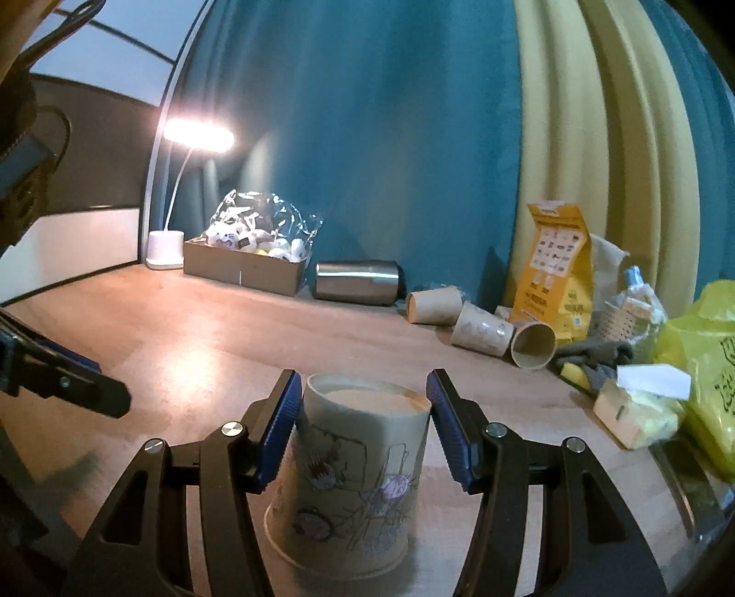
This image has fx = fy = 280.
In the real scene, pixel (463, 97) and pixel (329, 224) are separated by 16.4 in, point to point.
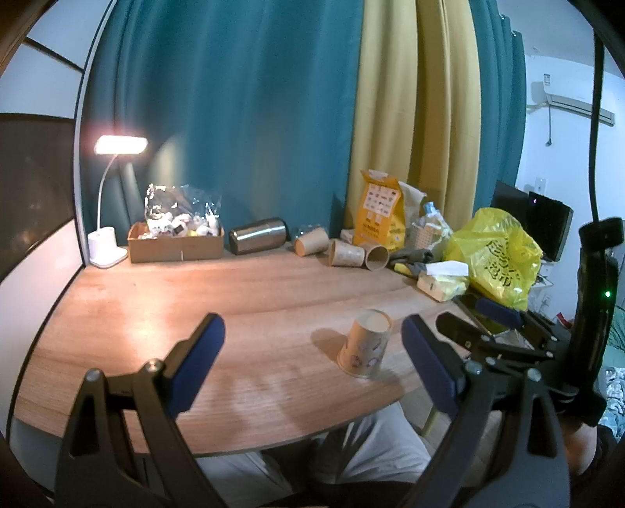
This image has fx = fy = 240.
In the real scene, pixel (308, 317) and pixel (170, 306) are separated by 10.2 in, point to point.
